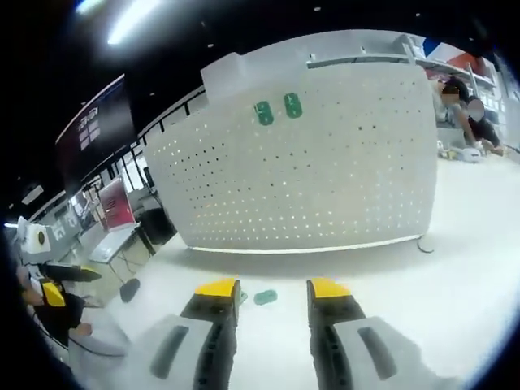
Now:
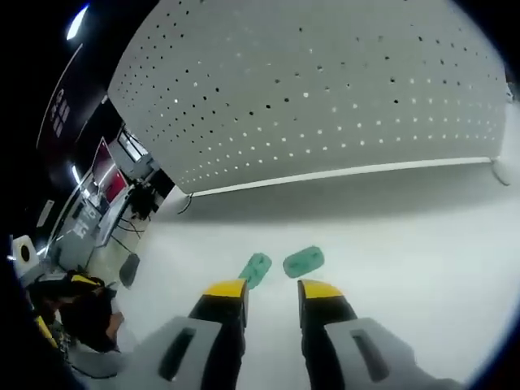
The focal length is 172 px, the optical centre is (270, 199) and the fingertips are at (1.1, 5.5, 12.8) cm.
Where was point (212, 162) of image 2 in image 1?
[211, 224]
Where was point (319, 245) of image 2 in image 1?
[275, 289]
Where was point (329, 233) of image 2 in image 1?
[285, 284]
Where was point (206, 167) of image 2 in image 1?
[206, 228]
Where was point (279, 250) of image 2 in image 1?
[251, 290]
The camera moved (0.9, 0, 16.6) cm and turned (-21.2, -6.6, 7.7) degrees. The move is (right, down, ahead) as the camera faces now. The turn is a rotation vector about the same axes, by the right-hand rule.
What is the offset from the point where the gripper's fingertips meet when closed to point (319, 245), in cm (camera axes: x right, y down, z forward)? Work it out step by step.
Match in image 1: (275, 289)
Lens distortion: too large to triangulate
Depth by eye ≈ 18.3 cm
Right of the camera ≈ 5.5 cm
Down from the camera ≈ 5.1 cm
Offset = (right, down, depth) - fingertips = (5.5, 5.1, 18.3) - (1.1, 5.5, 12.8) = (4.4, -0.4, 5.5) cm
Is that point where the fingertips would close? no
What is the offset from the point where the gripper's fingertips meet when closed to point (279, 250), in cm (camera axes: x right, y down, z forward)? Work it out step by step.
Match in image 1: (251, 290)
Lens distortion: too large to triangulate
Depth by eye ≈ 20.2 cm
Right of the camera ≈ 1.0 cm
Down from the camera ≈ 6.2 cm
Offset = (right, down, depth) - fingertips = (1.0, 6.2, 20.2) - (1.1, 5.5, 12.8) = (-0.1, 0.7, 7.4) cm
Is that point where the fingertips would close? no
